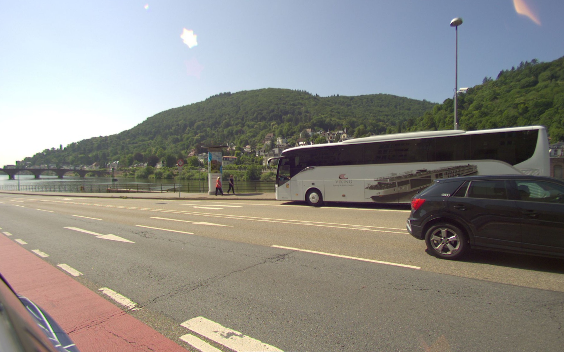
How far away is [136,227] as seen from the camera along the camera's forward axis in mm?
9871

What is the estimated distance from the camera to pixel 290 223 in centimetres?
1016

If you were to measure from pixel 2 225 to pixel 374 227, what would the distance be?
13484mm

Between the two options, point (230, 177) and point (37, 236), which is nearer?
point (37, 236)

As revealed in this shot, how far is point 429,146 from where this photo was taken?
13.4 metres

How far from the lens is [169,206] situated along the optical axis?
62.1 feet

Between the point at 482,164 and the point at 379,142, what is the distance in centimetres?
441

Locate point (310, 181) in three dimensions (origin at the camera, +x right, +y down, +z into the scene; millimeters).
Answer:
(1872, 379, 16809)

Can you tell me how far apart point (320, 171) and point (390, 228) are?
7782 millimetres

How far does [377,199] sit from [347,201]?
5.23ft

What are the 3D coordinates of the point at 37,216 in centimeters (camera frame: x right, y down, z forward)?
(-1176, 195, 1435)

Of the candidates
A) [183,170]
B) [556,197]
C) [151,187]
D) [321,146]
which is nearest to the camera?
[556,197]

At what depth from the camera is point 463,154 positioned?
1280 cm

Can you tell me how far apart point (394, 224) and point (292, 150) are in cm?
883

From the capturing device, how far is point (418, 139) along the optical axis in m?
13.8

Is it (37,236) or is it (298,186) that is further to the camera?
(298,186)

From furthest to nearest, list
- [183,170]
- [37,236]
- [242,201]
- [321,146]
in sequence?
[183,170] > [242,201] > [321,146] > [37,236]

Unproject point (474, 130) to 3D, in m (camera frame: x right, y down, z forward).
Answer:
(8.48, -1.85, 12.65)

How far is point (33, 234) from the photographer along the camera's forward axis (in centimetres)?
884

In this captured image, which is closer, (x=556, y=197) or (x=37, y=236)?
(x=556, y=197)

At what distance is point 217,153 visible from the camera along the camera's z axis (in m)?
25.7

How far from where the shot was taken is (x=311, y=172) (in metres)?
16.7

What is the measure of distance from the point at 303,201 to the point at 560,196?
12400 mm
